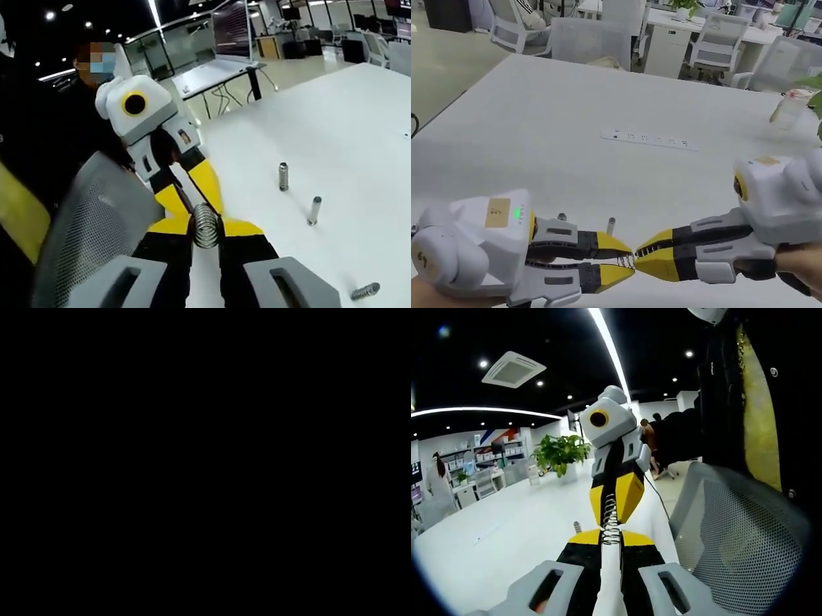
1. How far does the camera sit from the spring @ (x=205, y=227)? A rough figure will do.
about 5 inches
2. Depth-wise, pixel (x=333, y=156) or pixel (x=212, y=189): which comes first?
pixel (x=212, y=189)
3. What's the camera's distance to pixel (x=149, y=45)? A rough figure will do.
about 197 inches
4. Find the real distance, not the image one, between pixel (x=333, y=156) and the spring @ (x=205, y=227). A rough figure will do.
about 13 inches
